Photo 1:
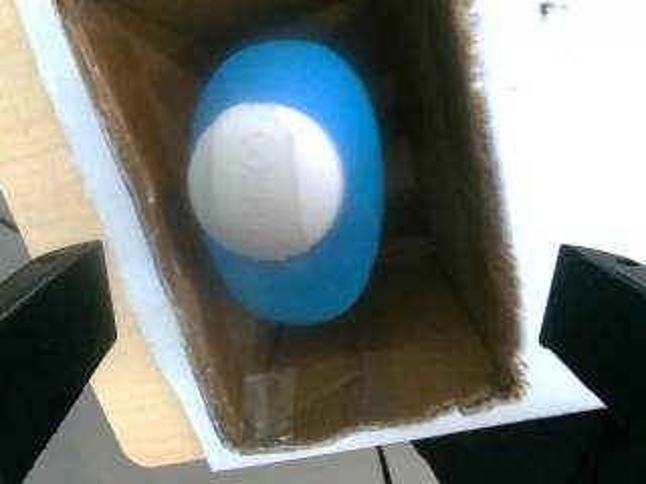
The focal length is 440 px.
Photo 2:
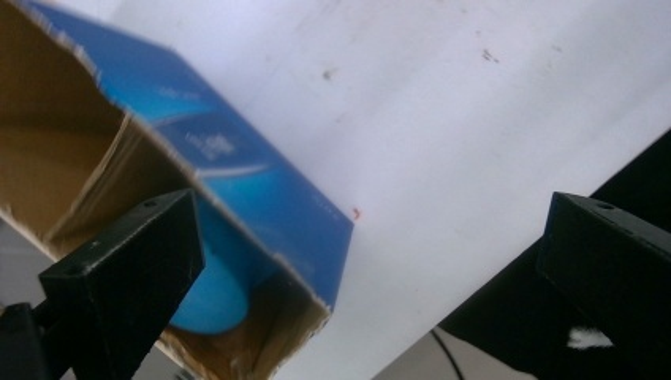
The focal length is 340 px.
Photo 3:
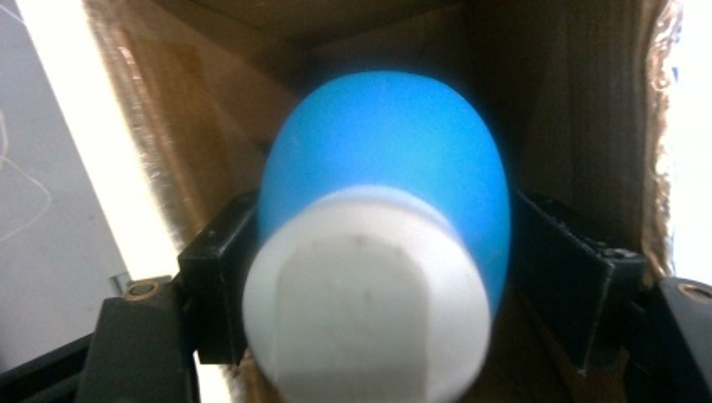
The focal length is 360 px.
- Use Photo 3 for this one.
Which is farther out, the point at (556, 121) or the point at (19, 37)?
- The point at (19, 37), I'd say.
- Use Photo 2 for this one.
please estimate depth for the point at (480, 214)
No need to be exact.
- I'd estimate 33 centimeters.
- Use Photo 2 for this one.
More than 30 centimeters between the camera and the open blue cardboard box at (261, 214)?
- No
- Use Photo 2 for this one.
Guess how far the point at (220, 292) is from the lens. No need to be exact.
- Its depth is about 19 centimeters.
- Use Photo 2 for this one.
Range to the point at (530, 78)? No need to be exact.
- Roughly 30 centimeters.
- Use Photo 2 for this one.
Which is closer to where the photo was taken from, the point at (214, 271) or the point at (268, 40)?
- The point at (214, 271) is nearer the lens.
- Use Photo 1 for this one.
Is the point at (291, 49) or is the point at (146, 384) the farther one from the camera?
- The point at (146, 384), by depth.
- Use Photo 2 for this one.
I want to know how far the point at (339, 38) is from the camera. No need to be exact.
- 31 centimeters from the camera.
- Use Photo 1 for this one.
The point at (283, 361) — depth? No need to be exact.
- Close to 17 centimeters.
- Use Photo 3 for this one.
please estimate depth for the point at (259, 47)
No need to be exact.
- I'd say 14 centimeters.
